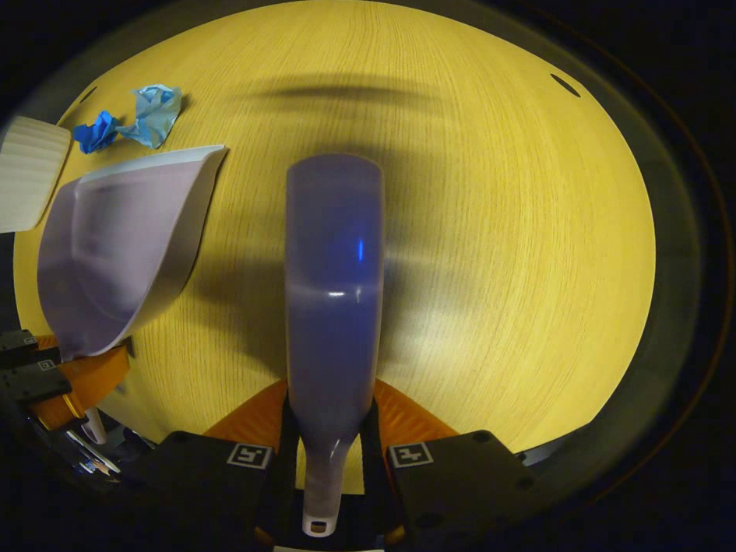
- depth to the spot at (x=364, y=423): 9.1 centimetres
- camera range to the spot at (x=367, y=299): 8.4 centimetres
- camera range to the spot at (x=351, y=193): 7.8 centimetres
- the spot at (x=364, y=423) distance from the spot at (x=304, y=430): 2.7 centimetres
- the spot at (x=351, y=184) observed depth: 7.8 centimetres
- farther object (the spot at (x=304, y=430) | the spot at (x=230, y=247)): the spot at (x=230, y=247)
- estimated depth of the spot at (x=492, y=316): 14.4 centimetres
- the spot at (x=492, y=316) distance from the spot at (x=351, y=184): 12.4 centimetres
